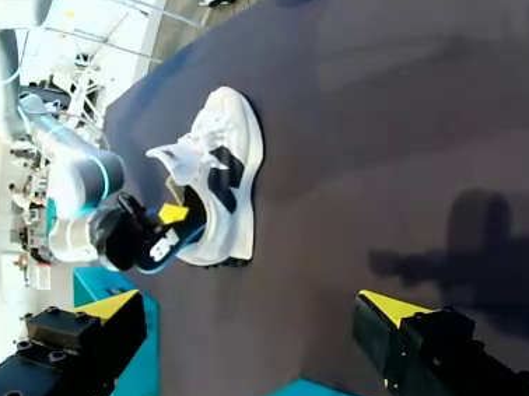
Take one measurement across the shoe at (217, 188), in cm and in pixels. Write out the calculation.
Physical size: about 22.3 cm
Opposite edges: (196, 119), (240, 259)
Apparent size = sqrt((240 - 196)^2 + (259 - 119)^2) = 147 px
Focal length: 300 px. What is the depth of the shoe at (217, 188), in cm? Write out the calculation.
Depth = focal length * physical size / apparent size = 300 * 22.3 / 147 = 45.5 cm
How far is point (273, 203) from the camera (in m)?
0.431
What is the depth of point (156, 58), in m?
2.766
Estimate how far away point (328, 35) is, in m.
0.392
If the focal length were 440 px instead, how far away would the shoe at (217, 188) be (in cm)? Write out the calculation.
Depth = focal length * physical size / apparent size = 440 * 22.3 / 147 = 66.7 cm
